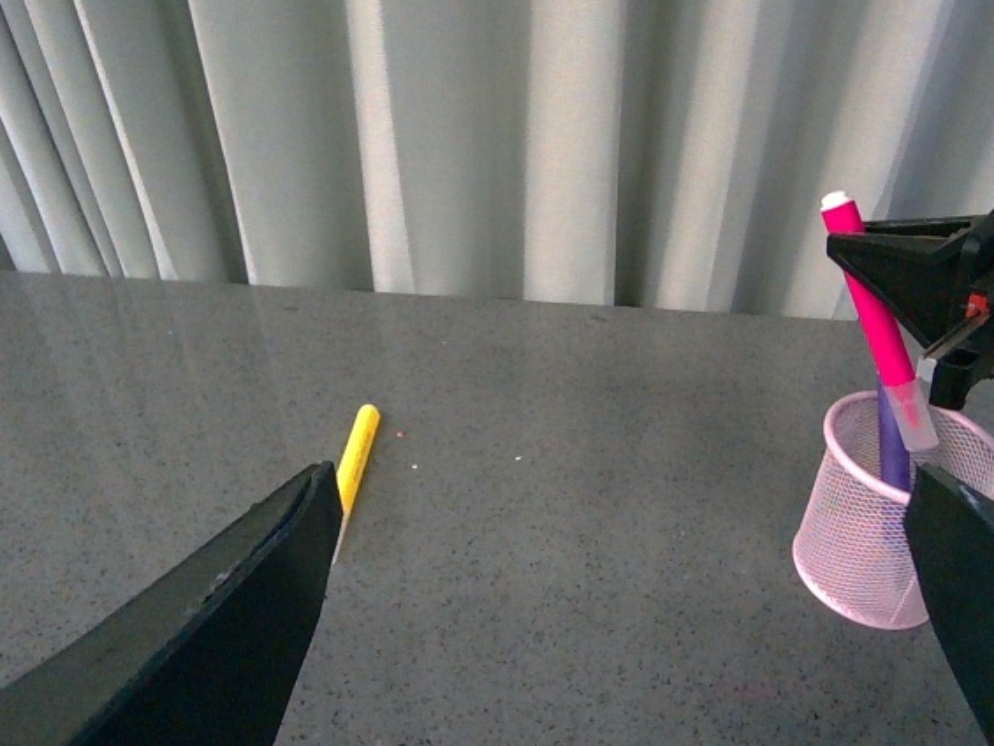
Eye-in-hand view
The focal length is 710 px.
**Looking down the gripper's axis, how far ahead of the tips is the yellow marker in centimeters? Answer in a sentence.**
The approach-axis offset between the TCP and the yellow marker is 26.7 centimetres.

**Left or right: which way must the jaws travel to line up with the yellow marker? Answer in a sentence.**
Relative to the end effector, the yellow marker falls on the left.

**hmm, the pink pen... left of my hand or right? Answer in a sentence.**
The side of the gripper that the pink pen is on is the right.

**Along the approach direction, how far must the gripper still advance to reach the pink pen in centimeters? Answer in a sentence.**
Measured along the approach axis, the fingertips are short of the pink pen by 20.0 centimetres.

